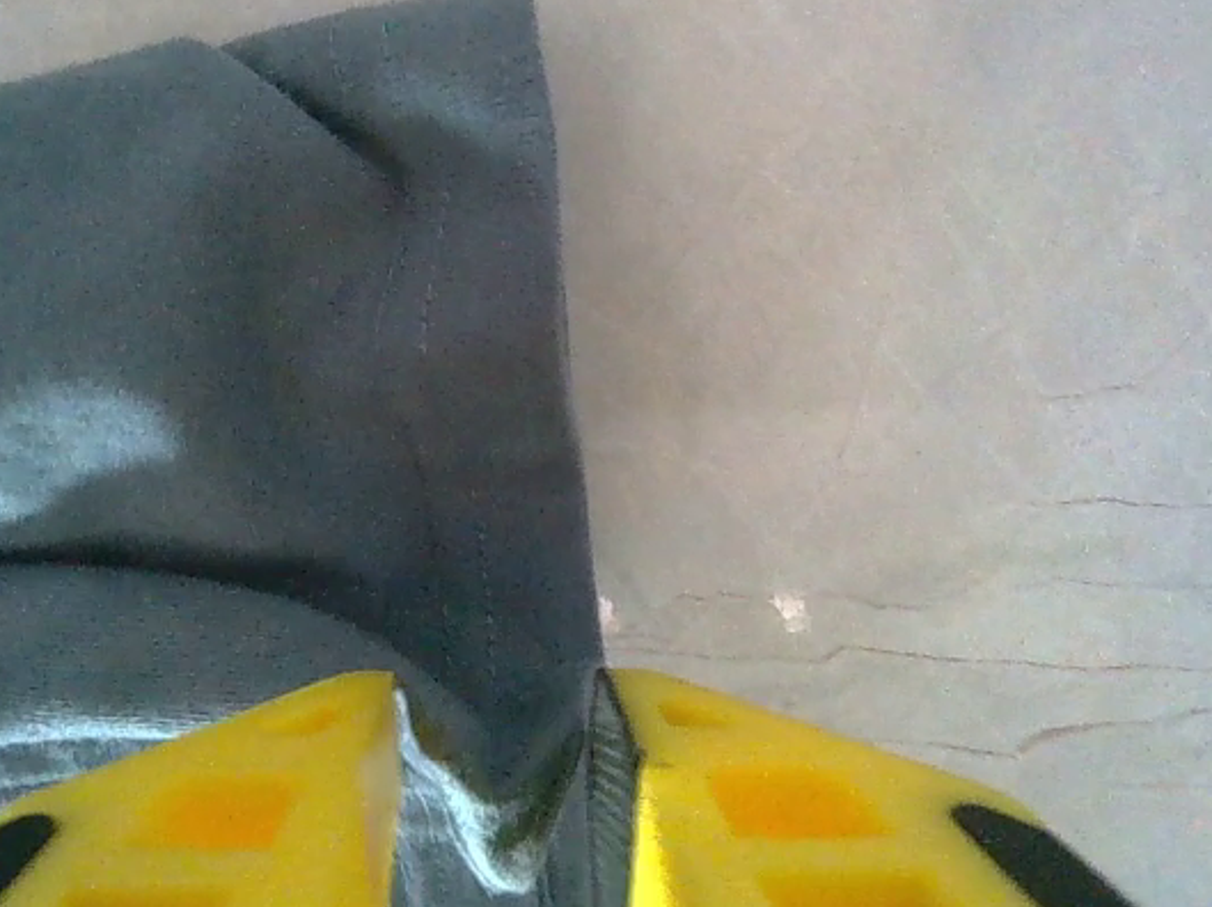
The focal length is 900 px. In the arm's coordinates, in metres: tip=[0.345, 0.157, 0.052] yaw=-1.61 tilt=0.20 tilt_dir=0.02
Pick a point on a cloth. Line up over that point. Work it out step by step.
Cloth: pixel (163, 388)
Where the gripper would land: (497, 604)
Gap right in the image ~ -0.039 m
Gap up in the image ~ 0.030 m
Image right, in the arm's axes = (cos(yaw), sin(yaw)) = (cos(-1.61), sin(-1.61)) = (-0.039, -0.999)
Image up, in the arm's axes = (-sin(yaw), cos(yaw)) = (0.999, -0.039)
Move = gap right * image right + gap up * image up = -0.039 * (-0.039, -0.999) + 0.030 * (0.999, -0.039) = (0.031, 0.038) m
Target = tip + move = (0.345, 0.157) + (0.031, 0.038) = (0.376, 0.195) m
Distance to move = sqrt(0.031**2 + 0.038**2) = 0.049 m
Lined up before the move (within 0.02 m)? 0.049 >= 0.02, so no
